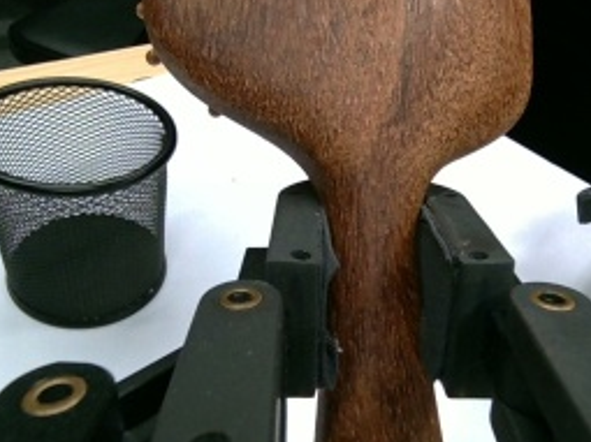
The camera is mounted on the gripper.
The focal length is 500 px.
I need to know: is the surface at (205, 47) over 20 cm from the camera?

No.

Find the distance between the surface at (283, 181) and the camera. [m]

It's about 0.395 m away.

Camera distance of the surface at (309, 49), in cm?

I'd say 9.0 cm.

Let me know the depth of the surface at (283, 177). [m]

Its depth is about 0.400 m.

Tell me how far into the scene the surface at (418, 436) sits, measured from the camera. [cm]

About 8.3 cm.

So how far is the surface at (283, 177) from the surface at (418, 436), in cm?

Straight line: 32.6 cm.

